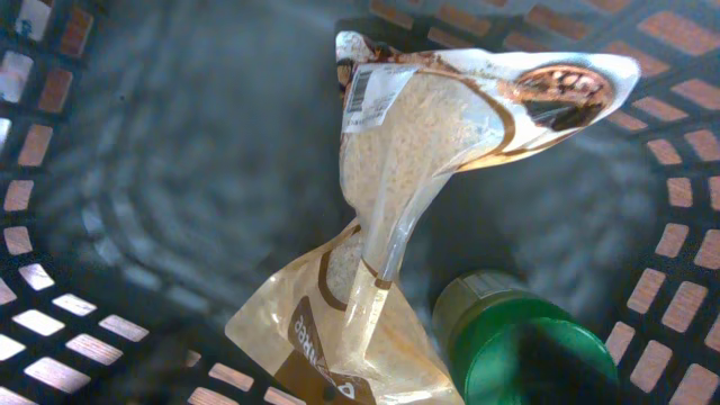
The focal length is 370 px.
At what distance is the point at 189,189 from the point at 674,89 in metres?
0.268

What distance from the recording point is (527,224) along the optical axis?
9.20 inches

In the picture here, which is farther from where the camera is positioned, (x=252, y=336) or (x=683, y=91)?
(x=252, y=336)

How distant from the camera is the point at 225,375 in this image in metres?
0.216

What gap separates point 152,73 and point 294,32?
9.6cm

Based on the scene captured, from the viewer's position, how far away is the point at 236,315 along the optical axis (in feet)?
0.783

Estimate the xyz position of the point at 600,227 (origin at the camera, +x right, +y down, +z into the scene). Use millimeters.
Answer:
(156, 17, 232)

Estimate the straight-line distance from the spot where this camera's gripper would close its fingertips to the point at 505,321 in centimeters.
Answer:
9.2

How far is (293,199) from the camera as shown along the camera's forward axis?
0.779 feet

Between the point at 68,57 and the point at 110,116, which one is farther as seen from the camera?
the point at 110,116

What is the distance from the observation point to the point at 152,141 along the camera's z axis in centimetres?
23.8

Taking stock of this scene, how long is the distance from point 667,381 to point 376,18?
246 millimetres

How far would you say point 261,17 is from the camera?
23.0 centimetres

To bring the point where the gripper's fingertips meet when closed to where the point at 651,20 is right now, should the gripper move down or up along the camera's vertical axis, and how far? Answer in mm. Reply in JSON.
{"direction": "up", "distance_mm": 103}

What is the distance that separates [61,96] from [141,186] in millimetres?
67

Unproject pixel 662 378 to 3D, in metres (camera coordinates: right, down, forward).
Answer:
(0.155, 0.090, 0.184)

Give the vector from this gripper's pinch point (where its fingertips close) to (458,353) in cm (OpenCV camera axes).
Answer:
(4.7, 3.5, 7.2)

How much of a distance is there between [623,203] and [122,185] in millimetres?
325

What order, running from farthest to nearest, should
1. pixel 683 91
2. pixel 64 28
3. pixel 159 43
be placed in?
pixel 159 43
pixel 64 28
pixel 683 91

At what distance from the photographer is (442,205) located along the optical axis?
0.235 m

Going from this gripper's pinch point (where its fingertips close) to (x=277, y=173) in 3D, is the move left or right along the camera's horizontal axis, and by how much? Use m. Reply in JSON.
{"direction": "left", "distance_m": 0.051}

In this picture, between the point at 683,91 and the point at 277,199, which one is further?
the point at 277,199

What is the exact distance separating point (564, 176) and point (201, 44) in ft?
0.806

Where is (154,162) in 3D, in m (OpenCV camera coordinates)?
(-0.133, -0.026, 0.239)

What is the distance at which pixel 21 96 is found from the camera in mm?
194

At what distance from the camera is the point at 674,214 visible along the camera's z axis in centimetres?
20.8

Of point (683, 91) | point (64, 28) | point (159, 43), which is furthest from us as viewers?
point (159, 43)
